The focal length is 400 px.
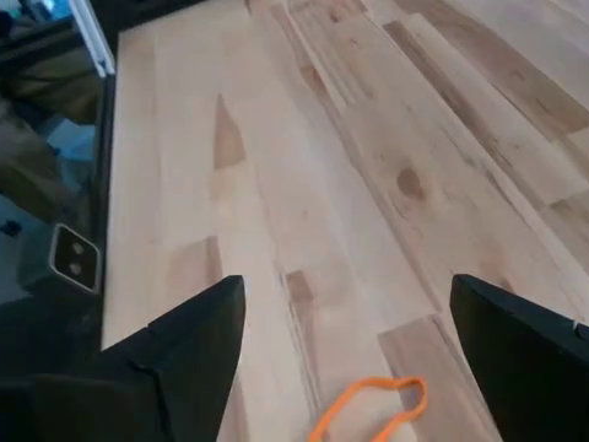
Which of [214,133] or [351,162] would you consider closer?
[351,162]

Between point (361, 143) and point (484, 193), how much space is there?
0.110m

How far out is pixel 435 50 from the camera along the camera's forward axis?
385 mm

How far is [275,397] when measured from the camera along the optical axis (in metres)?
0.236

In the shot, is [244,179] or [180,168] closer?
[244,179]

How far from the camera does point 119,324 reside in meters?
0.295

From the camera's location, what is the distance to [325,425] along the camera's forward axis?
219mm

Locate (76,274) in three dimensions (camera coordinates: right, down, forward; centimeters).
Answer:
(-15.3, 3.8, 28.9)

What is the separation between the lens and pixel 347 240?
0.936ft

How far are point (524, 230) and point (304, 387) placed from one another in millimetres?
174

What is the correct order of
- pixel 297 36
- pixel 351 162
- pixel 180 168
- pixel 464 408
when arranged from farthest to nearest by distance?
pixel 297 36
pixel 180 168
pixel 351 162
pixel 464 408

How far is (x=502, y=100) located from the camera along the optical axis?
32.5cm

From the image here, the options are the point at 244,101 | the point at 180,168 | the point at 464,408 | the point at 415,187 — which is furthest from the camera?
the point at 244,101

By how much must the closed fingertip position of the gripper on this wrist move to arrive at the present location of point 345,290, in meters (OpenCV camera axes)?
(0.017, 0.028, 0.155)

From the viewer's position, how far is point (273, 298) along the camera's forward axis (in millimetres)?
273

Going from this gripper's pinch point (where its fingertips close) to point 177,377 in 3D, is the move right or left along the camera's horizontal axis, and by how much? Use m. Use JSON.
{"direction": "left", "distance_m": 0.037}

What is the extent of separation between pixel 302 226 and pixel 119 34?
1.536 ft

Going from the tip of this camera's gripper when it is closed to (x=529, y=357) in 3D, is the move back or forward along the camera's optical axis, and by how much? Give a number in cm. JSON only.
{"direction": "back", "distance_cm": 3.7}

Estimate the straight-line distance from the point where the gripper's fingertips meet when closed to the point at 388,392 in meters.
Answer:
0.141

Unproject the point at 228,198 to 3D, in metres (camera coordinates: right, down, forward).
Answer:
(-0.055, -0.019, 0.340)

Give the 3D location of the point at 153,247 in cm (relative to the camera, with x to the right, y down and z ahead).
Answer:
(-11.3, 2.1, 33.0)

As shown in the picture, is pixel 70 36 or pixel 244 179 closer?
pixel 244 179

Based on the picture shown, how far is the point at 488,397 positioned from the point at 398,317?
160 mm

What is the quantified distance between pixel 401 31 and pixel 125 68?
347mm

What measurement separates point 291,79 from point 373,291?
257 millimetres

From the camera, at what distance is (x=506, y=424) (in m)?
0.079

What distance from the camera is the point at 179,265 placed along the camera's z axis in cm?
31.2
